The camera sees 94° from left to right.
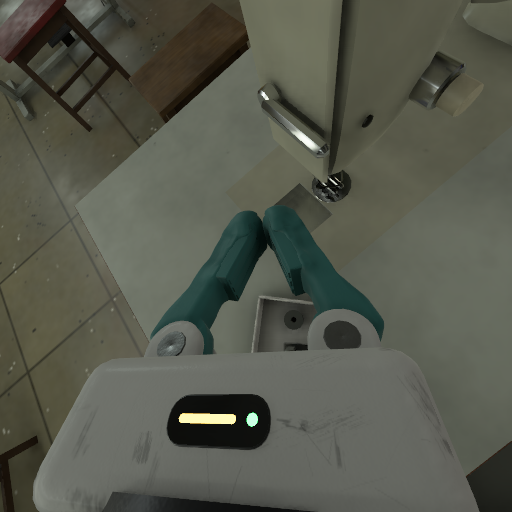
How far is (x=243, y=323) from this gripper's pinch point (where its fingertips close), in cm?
18.8

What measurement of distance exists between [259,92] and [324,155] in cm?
6.3

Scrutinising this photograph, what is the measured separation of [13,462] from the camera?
1.163m

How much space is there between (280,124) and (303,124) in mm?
16

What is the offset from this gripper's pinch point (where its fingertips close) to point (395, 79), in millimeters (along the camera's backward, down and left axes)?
(-11, -83, -73)

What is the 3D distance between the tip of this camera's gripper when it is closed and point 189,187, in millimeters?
260

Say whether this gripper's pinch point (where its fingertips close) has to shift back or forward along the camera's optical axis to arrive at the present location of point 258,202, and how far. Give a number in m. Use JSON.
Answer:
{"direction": "forward", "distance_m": 0.192}

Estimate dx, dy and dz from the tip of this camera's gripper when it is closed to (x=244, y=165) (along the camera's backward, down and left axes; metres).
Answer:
(-0.210, -0.110, 0.021)

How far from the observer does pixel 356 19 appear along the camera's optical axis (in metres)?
0.093

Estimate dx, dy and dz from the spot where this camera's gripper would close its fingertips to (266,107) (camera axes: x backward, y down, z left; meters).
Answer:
(-0.035, -0.082, -0.002)

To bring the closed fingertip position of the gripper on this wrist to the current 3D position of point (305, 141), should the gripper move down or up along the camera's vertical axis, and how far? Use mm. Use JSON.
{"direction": "up", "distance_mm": 54}

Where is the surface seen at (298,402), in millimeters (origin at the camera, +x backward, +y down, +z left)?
(-41, 25, -7)

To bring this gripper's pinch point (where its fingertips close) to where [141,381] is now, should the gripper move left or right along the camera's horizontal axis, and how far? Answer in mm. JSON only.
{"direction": "left", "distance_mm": 29}

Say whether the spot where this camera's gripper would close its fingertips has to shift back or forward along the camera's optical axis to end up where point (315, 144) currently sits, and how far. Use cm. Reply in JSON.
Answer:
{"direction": "forward", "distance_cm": 1.9}

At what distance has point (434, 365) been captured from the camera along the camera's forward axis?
23.0cm

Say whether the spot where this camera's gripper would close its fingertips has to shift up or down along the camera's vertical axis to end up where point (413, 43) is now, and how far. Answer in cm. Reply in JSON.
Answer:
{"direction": "up", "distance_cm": 8.9}

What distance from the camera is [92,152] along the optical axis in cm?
152.1

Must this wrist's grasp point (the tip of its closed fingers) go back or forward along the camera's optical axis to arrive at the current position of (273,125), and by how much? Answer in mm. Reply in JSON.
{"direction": "forward", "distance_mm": 83}

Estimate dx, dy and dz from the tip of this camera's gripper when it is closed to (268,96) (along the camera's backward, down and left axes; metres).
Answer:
(-0.033, -0.088, -0.003)
